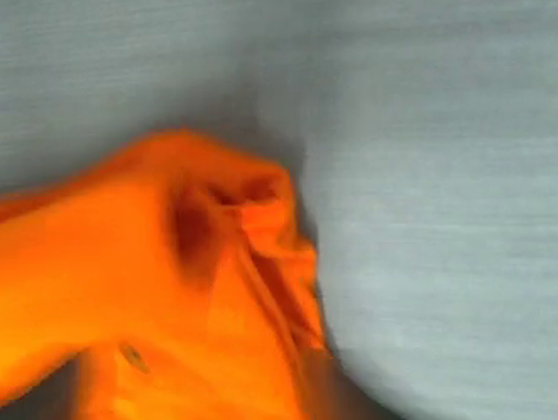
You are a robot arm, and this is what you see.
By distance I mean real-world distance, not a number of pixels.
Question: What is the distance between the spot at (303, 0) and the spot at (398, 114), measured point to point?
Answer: 4.5 cm

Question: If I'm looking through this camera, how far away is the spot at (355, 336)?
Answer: 24.8 cm

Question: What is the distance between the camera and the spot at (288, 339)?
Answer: 23.9 cm

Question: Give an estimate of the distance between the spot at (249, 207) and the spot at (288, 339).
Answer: 5.3 cm

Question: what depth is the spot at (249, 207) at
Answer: 22.1 cm

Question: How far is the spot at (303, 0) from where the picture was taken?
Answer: 21.0 cm

